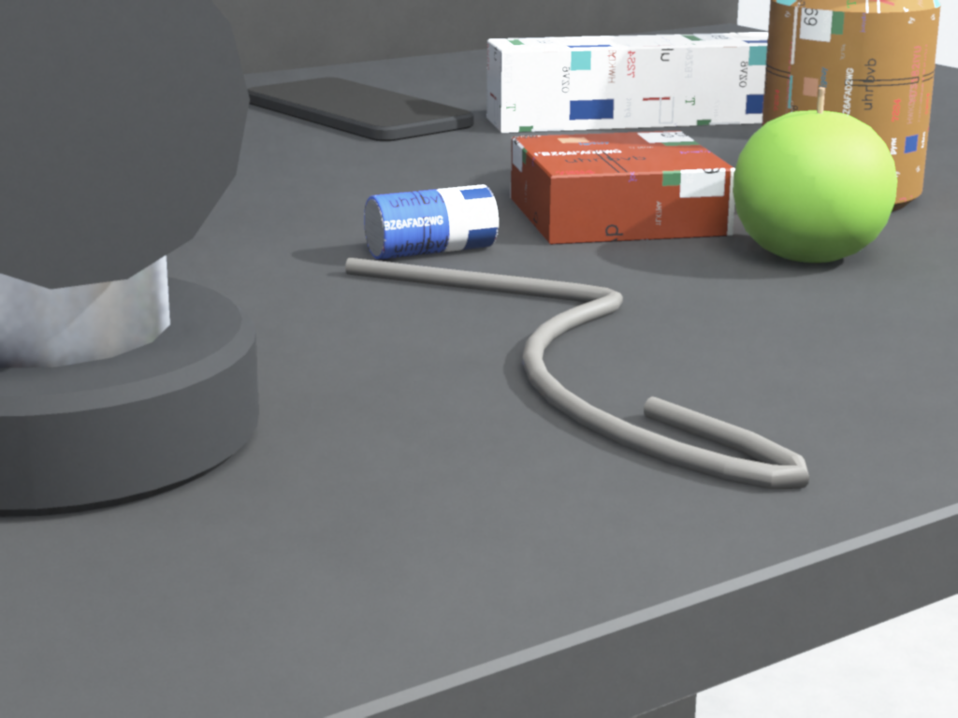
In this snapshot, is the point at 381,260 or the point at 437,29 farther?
the point at 437,29

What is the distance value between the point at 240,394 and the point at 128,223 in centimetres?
6.7

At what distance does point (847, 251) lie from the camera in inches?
26.47

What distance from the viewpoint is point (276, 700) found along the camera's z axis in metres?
0.368

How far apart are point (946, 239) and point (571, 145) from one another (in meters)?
0.169

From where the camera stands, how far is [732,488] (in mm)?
477

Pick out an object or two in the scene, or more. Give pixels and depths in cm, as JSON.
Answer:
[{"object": "phone", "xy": [360, 108], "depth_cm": 93.4}]

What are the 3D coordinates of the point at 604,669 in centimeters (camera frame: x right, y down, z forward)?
(3.0, 7.5, 40.5)

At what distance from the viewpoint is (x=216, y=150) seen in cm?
45.2

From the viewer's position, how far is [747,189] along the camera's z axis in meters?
0.671

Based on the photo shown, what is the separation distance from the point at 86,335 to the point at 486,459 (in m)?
0.120

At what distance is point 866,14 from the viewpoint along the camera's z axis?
72.2 cm

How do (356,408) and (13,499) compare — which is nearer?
(13,499)

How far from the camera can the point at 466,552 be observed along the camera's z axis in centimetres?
43.7

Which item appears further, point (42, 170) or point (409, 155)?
point (409, 155)

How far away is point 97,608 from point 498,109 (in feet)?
1.829

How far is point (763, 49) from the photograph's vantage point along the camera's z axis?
0.928m

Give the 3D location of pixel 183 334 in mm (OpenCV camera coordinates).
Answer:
(-87, -7, 492)
